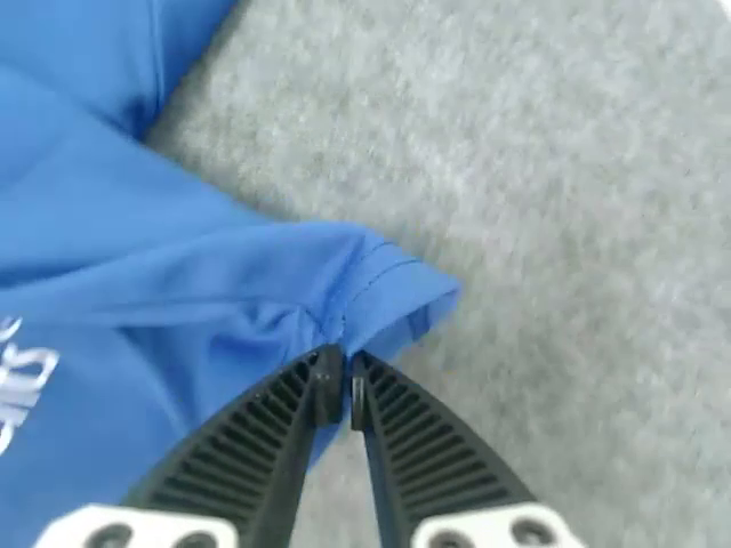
How far is the spot at <442, 241> from me, looking through this camera? Use inches. Digits only.
=> 8.1
i need the depth for the spot at <439, 328>
Use inches. Digits only.
=> 8.1
Give me the depth of the spot at <532, 388>. Use inches. Digits only.
=> 8.4
Give the range difference of the spot at <387, 232> relative to the spot at <146, 204>. Use inches. Digits only.
=> 1.4
